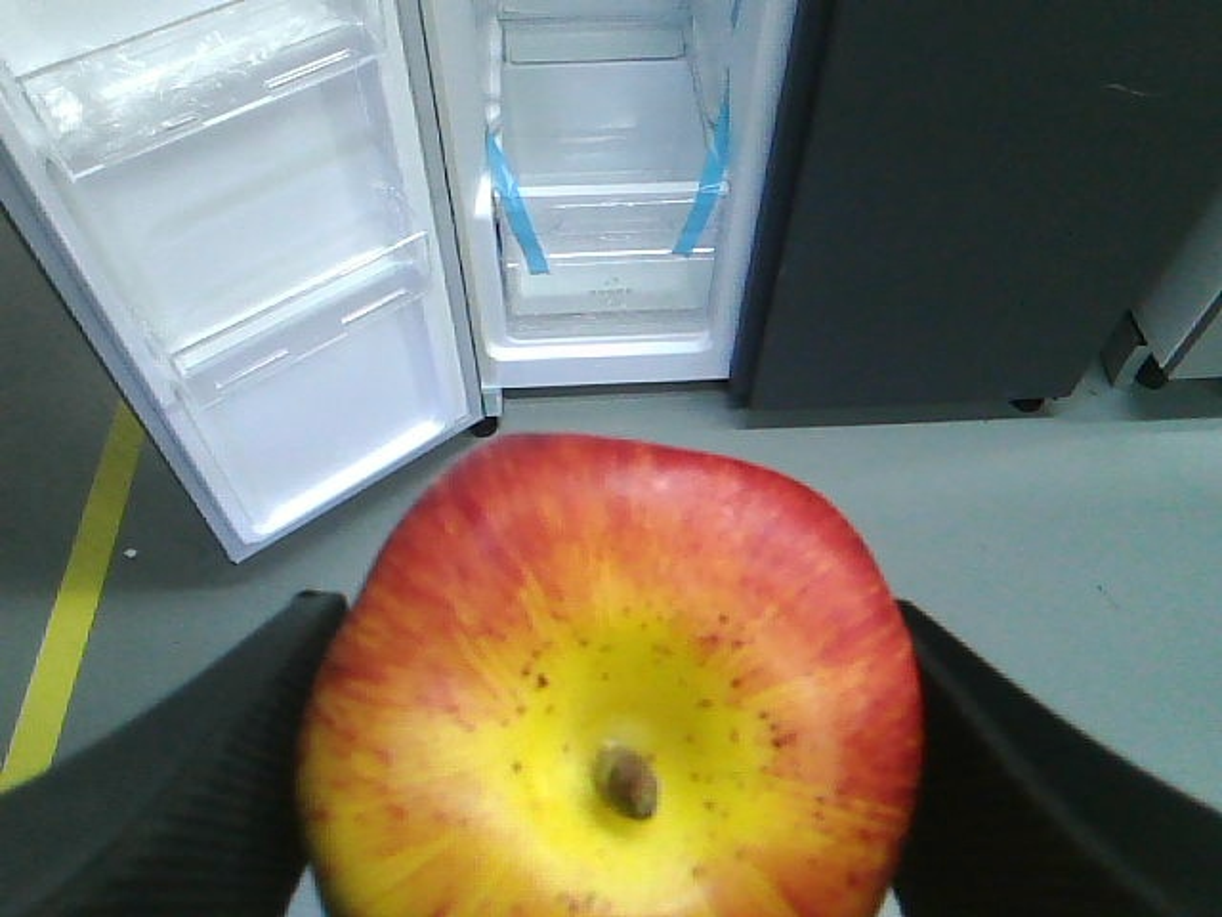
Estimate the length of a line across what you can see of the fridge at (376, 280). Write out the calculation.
True size ≈ 80.0 cm
Edge pixels: (52, 280), (745, 280)
Apparent size = 745 - 52 = 693 px
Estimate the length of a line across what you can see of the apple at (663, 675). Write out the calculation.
True size ≈ 6.3 cm
Edge pixels: (319, 675), (917, 675)
Apparent size = 917 - 319 = 598 px
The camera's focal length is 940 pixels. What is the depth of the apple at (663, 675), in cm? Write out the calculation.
Depth = focal length × true size / apparent size = 940 × 6.3 / 598 = 9.9 cm
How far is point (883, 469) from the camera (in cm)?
135.3
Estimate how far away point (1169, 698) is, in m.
1.159
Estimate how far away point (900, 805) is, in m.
0.098
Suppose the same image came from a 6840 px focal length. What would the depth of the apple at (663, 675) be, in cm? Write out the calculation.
Depth = focal length × true size / apparent size = 6840 × 6.3 / 598 = 72.1 cm
